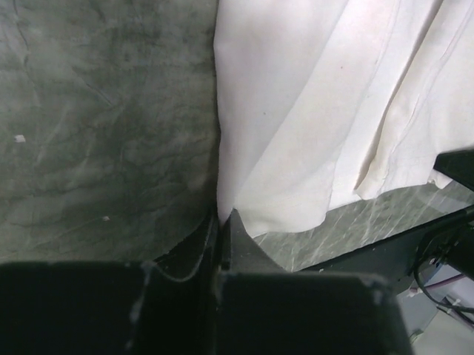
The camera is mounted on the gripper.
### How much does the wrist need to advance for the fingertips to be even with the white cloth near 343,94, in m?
0.048 m or so.

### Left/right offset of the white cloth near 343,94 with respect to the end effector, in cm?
Roughly 6.0 cm right.

